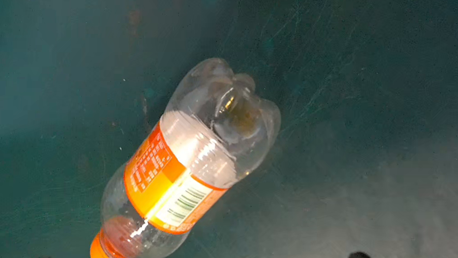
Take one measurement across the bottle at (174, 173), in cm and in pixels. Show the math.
Physical span ≈ 5.1 cm
Edge pixels: (139, 148), (214, 202)
Span in pixels = √((214 - 139)² + (202 - 148)²) = 92 px
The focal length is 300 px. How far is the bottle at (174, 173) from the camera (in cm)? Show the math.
Depth = focal length × physical span / span in pixels = 300 × 5.1 / 92 = 16.6 cm
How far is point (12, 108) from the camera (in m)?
0.32
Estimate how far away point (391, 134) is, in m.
0.17
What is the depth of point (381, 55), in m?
0.17
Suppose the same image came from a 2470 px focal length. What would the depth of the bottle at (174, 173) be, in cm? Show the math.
Depth = focal length × physical span / span in pixels = 2470 × 5.1 / 92 = 136.9 cm
